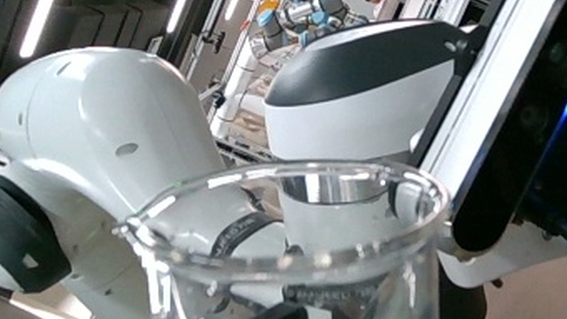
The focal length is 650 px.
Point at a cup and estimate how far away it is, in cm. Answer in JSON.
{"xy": [292, 273], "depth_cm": 9.2}
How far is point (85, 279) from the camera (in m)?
0.578
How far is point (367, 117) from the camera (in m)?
0.298
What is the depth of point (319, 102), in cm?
30.7
